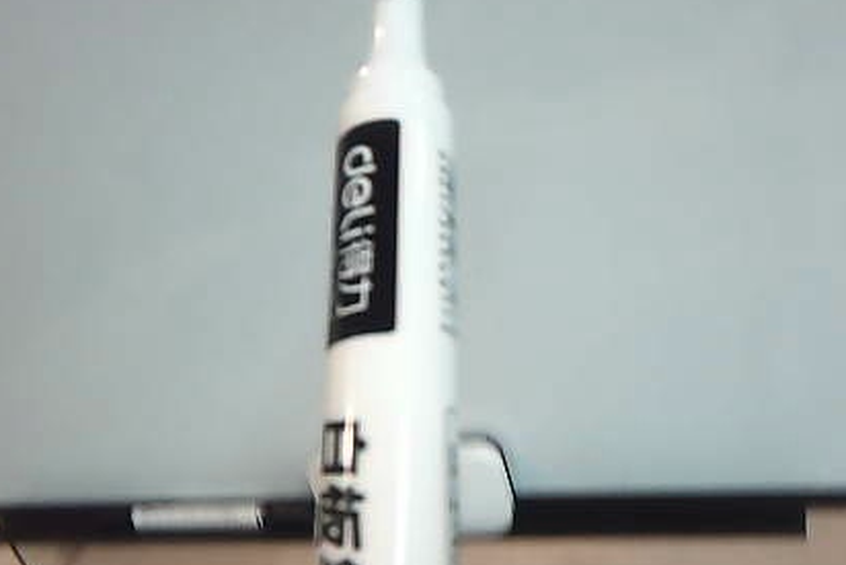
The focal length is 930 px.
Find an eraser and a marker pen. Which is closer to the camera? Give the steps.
Eraser: at (485, 479), depth ≈ 55.7 cm
Marker pen: at (382, 424), depth ≈ 9.6 cm
Comparison: 9.6 < 55.7
Closer: marker pen
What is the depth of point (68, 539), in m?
0.694
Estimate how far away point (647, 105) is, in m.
0.434
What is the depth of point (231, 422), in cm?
61.5
